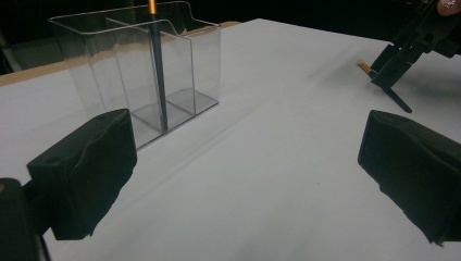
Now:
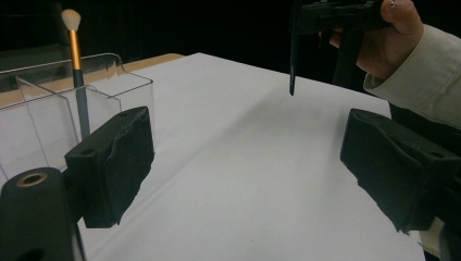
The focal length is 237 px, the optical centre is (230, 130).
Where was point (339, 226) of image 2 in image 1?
hidden
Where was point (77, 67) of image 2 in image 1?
[153, 12]
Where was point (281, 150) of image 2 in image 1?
[349, 108]
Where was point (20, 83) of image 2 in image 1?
[108, 23]
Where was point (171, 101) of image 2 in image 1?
[232, 60]
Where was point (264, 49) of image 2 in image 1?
[329, 16]
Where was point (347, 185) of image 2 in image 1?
hidden
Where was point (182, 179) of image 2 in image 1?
[244, 126]
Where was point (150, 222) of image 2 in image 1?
[216, 158]
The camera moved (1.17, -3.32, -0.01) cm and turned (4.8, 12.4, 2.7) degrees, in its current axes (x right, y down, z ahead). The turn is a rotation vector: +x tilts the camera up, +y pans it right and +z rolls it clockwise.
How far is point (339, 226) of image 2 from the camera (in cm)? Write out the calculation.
Match in image 1: hidden, so can't triangulate
Depth by eye ≈ 21.1 cm
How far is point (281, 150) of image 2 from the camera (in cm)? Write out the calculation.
Match in image 1: (349, 108)
Lens distortion: small
Without the rotation = (349, 108) rotated by (-4.8, -12.4, -2.7) degrees = (289, 125)
Parallax in y = 125 − 150 = -25 px
Pixels from centre = 125 − 130 = -5 px
Depth = (focal length × move down − pixels from centre × move ahead) ÷ parallax = (237 × (-3.32) − (-5) × (-0.01)) ÷ (-25) = (-786.84 − 0.05) ÷ (-25) = -786.89 ÷ (-25) = 31.5 cm
